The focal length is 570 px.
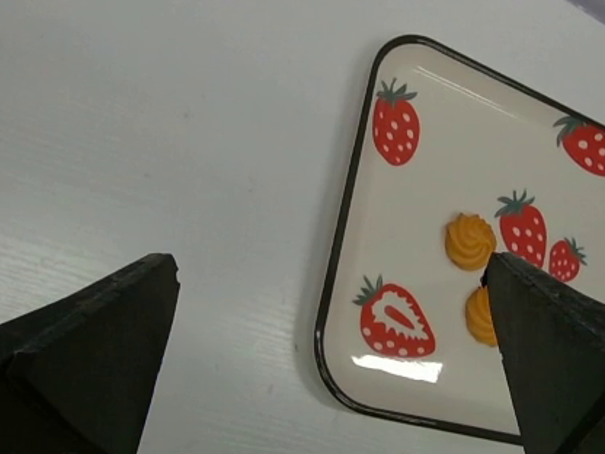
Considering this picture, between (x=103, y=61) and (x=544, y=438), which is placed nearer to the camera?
(x=544, y=438)

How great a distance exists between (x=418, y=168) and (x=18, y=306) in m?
0.258

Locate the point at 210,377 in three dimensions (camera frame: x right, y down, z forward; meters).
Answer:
(-0.051, 0.084, 0.329)

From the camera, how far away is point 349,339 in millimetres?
359

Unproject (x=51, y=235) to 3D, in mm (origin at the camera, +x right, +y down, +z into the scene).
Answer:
(-132, 4, 313)

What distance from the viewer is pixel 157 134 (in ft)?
1.118

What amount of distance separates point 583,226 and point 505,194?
0.273 feet

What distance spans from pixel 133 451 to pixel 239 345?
0.213m

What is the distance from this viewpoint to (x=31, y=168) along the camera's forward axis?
1.033 feet

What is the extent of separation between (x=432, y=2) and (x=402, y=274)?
0.216 m

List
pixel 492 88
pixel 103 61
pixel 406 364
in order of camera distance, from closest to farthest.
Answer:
pixel 103 61 → pixel 406 364 → pixel 492 88

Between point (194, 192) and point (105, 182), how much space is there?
0.049 m

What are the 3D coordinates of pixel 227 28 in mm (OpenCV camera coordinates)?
(-48, -128, 367)

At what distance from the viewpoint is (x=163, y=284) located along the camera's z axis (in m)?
0.143

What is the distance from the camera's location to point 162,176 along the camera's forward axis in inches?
13.29

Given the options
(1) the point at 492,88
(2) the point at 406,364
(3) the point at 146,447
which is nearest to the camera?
(3) the point at 146,447

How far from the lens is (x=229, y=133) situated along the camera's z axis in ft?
1.168

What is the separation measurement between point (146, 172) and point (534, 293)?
10.53 inches

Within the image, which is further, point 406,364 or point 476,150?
point 476,150

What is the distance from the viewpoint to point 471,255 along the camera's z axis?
1.300 ft

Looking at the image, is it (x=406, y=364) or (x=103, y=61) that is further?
(x=406, y=364)

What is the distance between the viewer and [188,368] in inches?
12.82

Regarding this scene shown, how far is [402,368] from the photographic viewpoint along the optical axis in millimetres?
369
